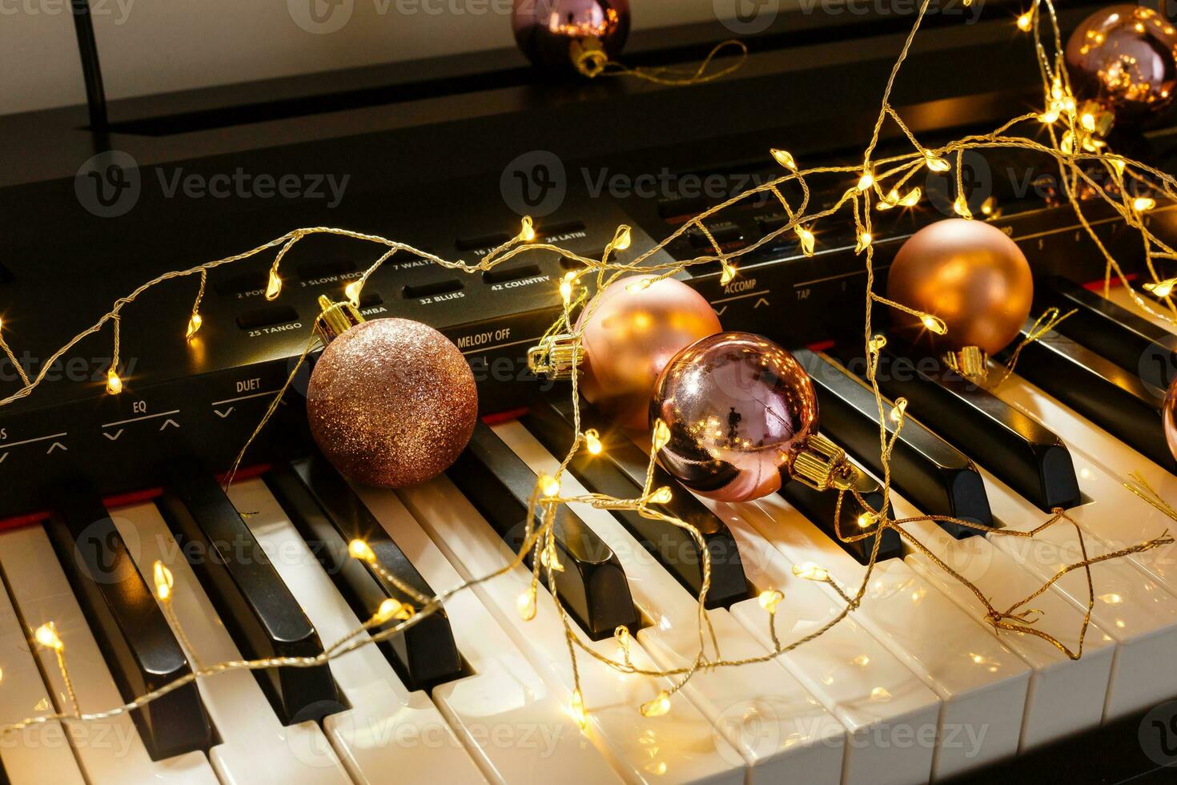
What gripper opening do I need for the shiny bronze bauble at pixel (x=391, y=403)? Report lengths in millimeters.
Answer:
~46 millimetres
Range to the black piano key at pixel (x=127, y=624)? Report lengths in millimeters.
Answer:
~505 millimetres
